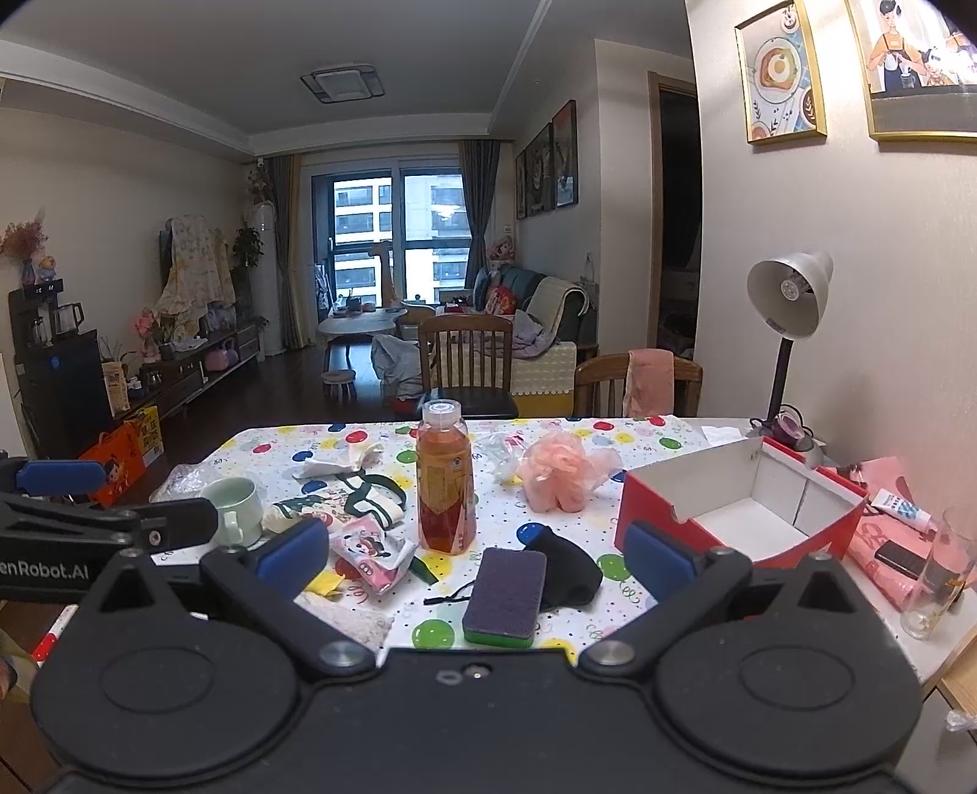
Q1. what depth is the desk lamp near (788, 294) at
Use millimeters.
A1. 570 mm

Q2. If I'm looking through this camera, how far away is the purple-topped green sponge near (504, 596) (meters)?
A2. 0.419 m

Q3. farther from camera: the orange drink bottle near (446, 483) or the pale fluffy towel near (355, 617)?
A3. The orange drink bottle

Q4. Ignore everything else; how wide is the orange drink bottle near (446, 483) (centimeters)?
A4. 6.4 cm

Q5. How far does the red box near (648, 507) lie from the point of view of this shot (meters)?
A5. 0.470 m

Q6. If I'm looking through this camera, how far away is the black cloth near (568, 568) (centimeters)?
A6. 47.0 cm

